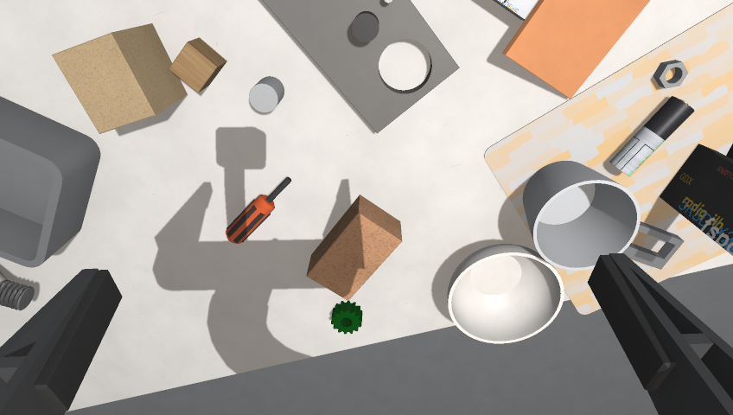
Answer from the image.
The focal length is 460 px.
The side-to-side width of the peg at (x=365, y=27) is 2.0 centimeters.
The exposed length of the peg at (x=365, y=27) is 2.1 centimeters.
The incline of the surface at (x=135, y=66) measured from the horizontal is 90 deg.
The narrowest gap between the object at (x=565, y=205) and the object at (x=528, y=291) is 0.8 centimeters.
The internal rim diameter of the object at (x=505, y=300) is 10.1 centimeters.
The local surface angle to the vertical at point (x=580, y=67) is 71 deg.
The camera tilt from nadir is 27 deg.
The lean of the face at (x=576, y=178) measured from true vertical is 6 deg.
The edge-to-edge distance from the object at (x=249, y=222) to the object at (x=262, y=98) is 6.5 centimeters.
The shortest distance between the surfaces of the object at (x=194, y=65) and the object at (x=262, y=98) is 3.0 centimeters.
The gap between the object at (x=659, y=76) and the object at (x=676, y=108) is 0.8 centimeters.
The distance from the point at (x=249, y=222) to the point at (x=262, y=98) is 12.2 centimeters.
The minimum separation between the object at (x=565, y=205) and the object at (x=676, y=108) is 1.4 centimeters.
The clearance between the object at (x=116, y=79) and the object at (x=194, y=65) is 0.7 centimeters.
